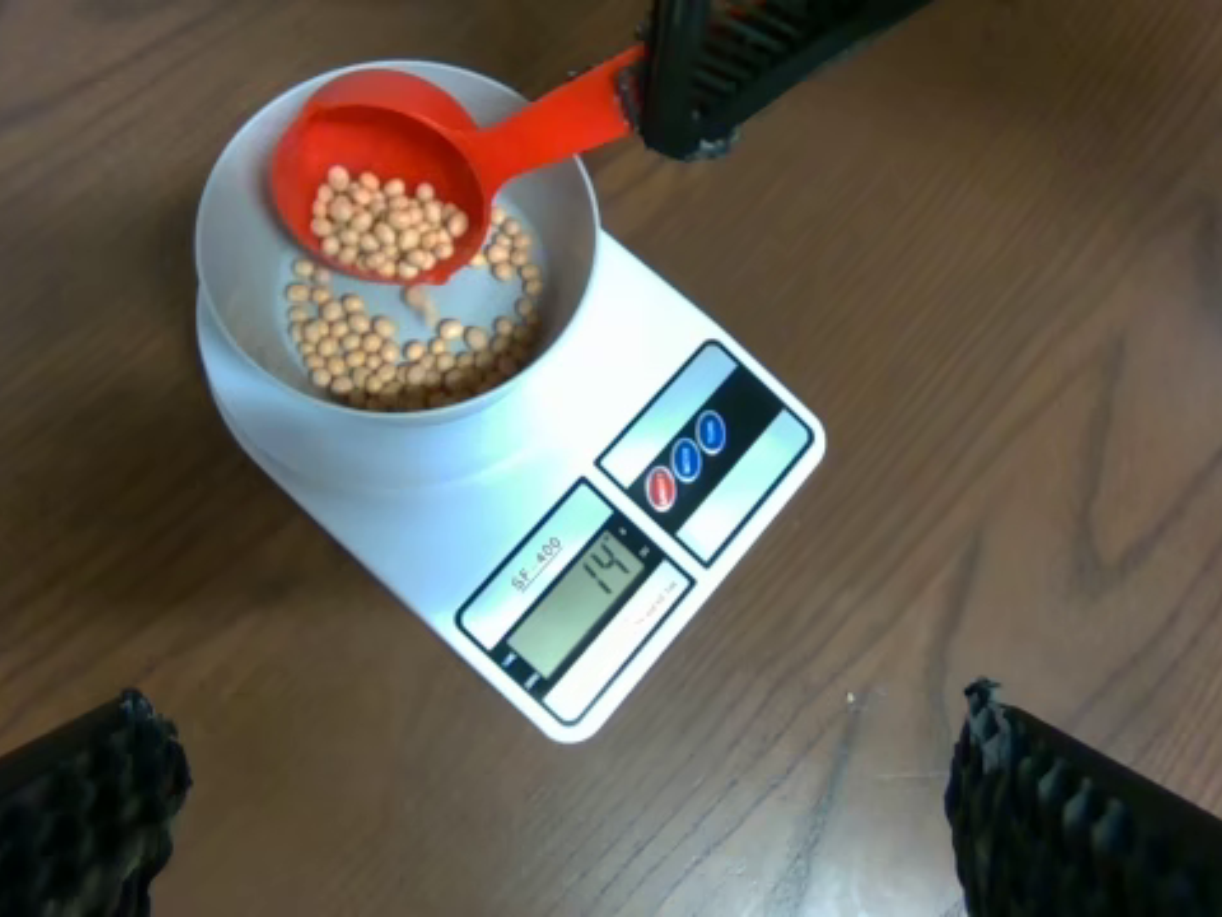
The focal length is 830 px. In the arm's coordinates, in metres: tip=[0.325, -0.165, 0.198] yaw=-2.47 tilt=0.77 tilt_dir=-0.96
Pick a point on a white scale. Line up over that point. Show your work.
White scale: at (553, 510)
Going straight down, the gripper lands at: (525, 730)
Offset right in the image ≈ 0.008 m
Offset up in the image ≈ 0.074 m
Image right, in the arm's axes = (cos(yaw), sin(yaw)) = (cos(-2.47), sin(-2.47)) = (-0.783, -0.622)
Image up, in the arm's axes = (-sin(yaw), cos(yaw)) = (0.622, -0.783)
Move = offset right × image right + offset up × image up = 0.008 × (-0.783, -0.622) + 0.074 × (0.622, -0.783) = (0.040, -0.063) m
Goal = tip + move = (0.325, -0.165) + (0.040, -0.063) = (0.365, -0.228) m
Length of the move = √(0.040² + (-0.063)²) = 0.075 m
Lined up already (within 0.02 m)? 0.075 ≥ 0.02, so no
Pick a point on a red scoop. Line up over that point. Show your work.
Red scoop: at (385, 126)
Going straight down, the gripper lands at: (525, 730)
Offset right in the image ≈ -0.048 m
Offset up in the image ≈ 0.170 m
Image right, in the arm's axes = (cos(yaw), sin(yaw)) = (cos(-2.47), sin(-2.47)) = (-0.783, -0.622)
Image up, in the arm's axes = (-sin(yaw), cos(yaw)) = (0.622, -0.783)
Move = offset right × image right + offset up × image up = -0.048 × (-0.783, -0.622) + 0.170 × (0.622, -0.783) = (0.143, -0.103) m
Goal = tip + move = (0.325, -0.165) + (0.143, -0.103) = (0.468, -0.268) m
Length of the move = √(0.143² + (-0.103)²) = 0.176 m
Lined up already (within 0.02 m)? 0.176 ≥ 0.02, so no
